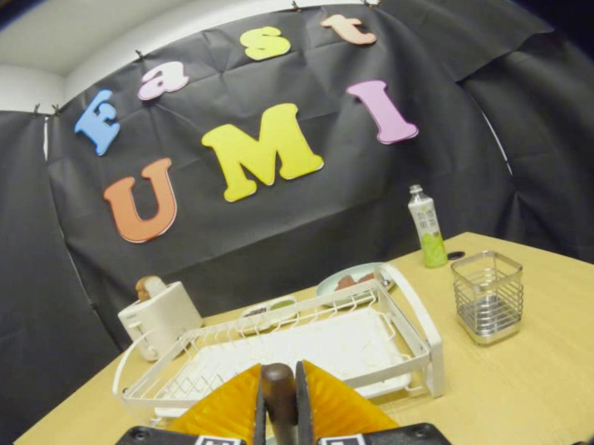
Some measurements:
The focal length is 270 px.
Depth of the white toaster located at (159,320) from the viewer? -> 487 millimeters.
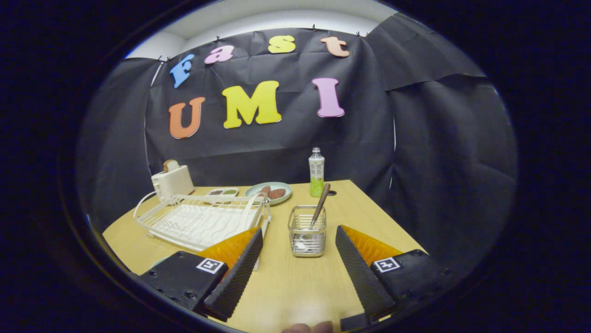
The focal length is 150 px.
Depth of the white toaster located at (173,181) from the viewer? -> 483 millimeters.
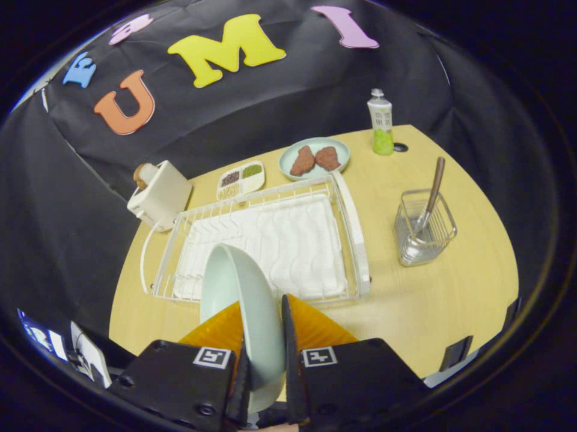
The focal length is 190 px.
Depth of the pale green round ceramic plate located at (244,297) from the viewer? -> 97 millimeters.
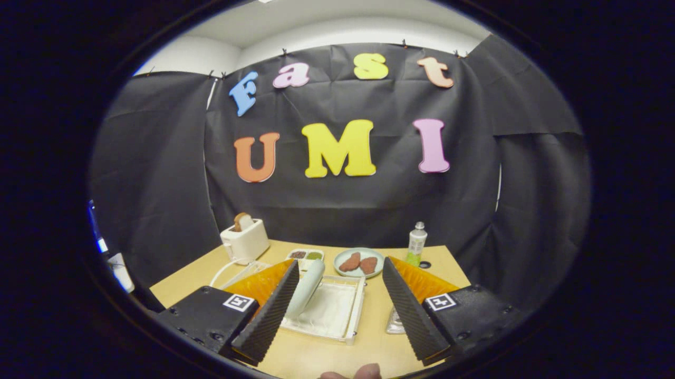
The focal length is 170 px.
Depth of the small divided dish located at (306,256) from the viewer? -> 663 millimeters.
